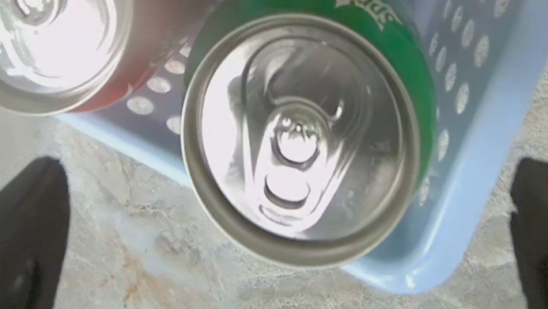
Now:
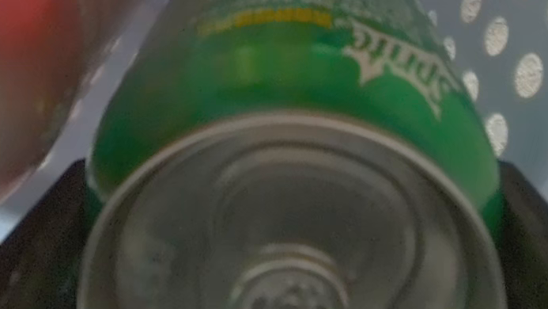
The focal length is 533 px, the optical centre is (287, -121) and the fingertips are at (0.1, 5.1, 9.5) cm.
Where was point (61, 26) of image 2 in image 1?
out of view
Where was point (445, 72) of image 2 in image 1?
[392, 12]
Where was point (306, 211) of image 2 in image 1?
[308, 80]
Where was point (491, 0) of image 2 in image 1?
[467, 10]
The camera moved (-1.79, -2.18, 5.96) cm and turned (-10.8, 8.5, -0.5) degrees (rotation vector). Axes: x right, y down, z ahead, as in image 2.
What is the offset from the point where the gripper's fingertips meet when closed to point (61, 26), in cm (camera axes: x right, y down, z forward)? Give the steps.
Same point in image 1: out of view, so can't triangulate
Depth ≈ 7.8 cm
Right of the camera = (x − centre x) × depth / focal length = (61 − 287) × 7.8 / 533 = -3.3 cm
Down from the camera = (y − centre y) × depth / focal length = (26 − (-121)) × 7.8 / 533 = 2.2 cm
From the fingertips = (right, down, depth) − fingertips = (-3.3, 2.2, 7.8) − (0.1, 5.1, 9.5) = (-3.4, -2.9, -1.7) cm
Would the fingertips close on that exact spot? no
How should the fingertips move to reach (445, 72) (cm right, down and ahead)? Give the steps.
Same point in image 1: (392, 12)
Lens distortion: small
Corrected for the turn = (392, 12) rotated by (10.8, -8.5, 0.5) degrees = (309, -92)
Shift in y = -92 − 72 = -164 px
Pixels from centre = -92 − (-121) = 29 px
Depth = (focal length × move down − pixels from centre × move ahead) / shift = (533 × (-2.18) − 29 × 5.96) / (-164) = (-1161.94 − 172.84) / (-164) = -1334.78 / (-164) = 8.1 cm
Right of the camera ≈ 2.4 cm
Down from the camera ≈ 2.7 cm
From the fingertips = (right, down, depth) − fingertips = (2.4, 2.7, 8.1) − (0.1, 5.1, 9.5) = (2.3, -2.4, -1.4) cm
Would the fingertips close on that exact spot? no
